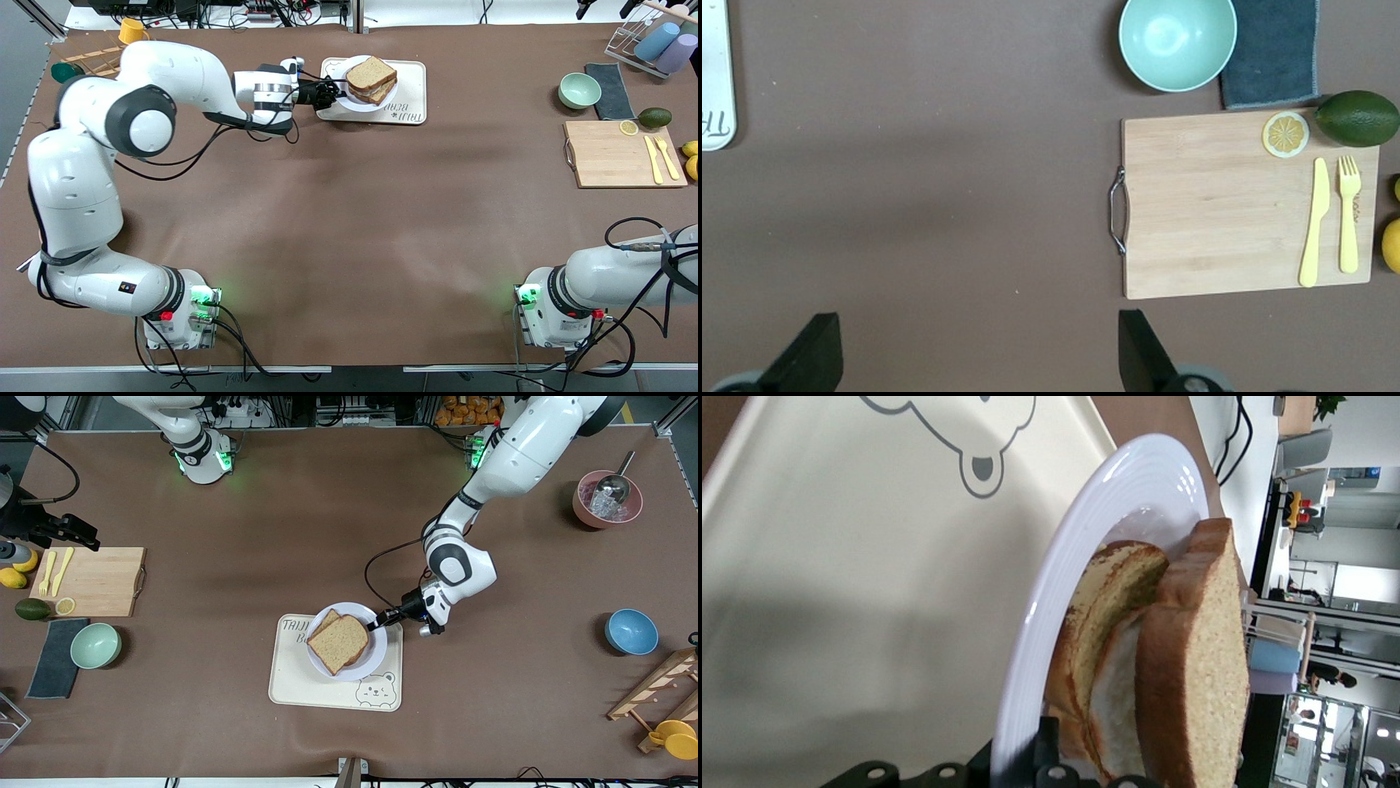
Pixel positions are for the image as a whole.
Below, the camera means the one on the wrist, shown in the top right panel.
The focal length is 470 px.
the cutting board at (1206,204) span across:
32 centimeters
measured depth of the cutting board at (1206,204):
59 centimeters
